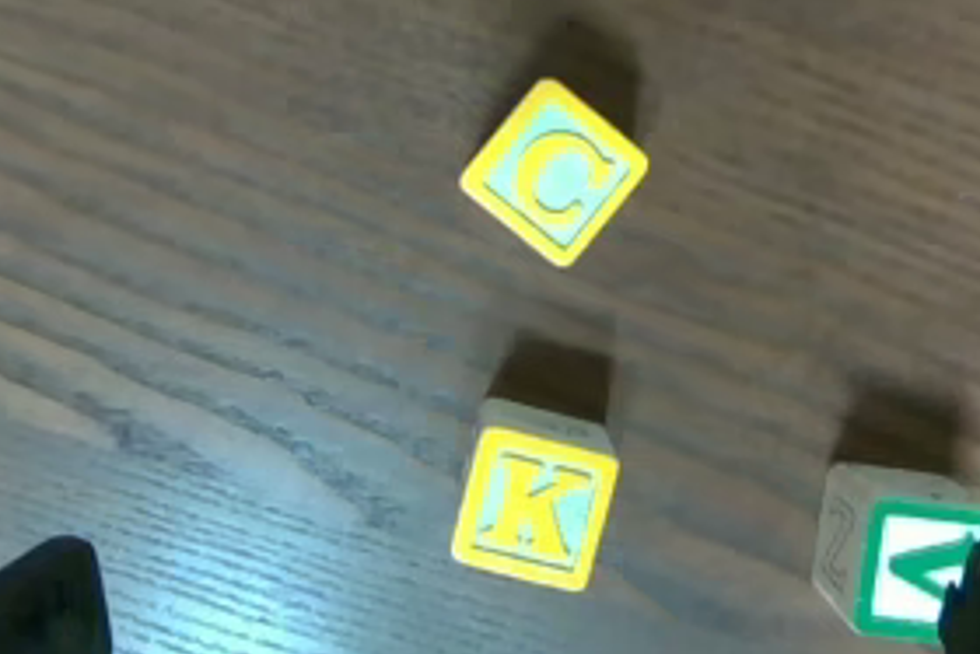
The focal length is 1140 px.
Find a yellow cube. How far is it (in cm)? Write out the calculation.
Location: (554, 173)
Edges: (502, 129), (610, 218)
Span in the image = sqrt((610 - 502)^2 + (218 - 129)^2) = 140 px
Physical span ≈ 3.0 cm
Distance = focal length * physical span / span in the image = 1140 * 3.0 / 140 = 24.4 cm
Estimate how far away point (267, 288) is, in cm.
26.9
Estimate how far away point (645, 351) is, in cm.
27.2
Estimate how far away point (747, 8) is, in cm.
27.1
